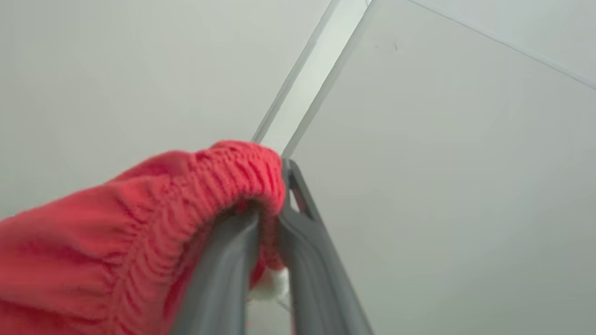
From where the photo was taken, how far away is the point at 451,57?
32.89 inches

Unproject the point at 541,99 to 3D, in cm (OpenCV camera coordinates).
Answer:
(56.2, -15.9, 79.2)

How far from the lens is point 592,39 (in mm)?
765

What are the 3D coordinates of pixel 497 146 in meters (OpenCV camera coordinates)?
(0.469, -0.050, 0.814)

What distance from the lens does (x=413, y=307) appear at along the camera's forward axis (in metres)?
0.858

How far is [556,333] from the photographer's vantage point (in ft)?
2.563

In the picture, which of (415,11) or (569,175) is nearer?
(569,175)

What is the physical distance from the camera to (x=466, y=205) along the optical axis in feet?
2.731

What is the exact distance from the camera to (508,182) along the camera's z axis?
2.655 ft

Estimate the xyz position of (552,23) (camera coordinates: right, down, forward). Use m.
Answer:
(0.595, -0.338, 0.785)

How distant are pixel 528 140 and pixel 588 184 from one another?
0.153 m

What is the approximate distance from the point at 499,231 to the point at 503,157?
17.3 cm

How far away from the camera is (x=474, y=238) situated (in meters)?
0.827

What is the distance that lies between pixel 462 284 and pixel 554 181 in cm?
31.4

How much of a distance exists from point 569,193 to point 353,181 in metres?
0.477

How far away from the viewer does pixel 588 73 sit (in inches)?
30.23

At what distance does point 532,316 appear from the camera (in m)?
0.794

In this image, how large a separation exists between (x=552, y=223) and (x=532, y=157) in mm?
153

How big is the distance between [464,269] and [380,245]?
197mm
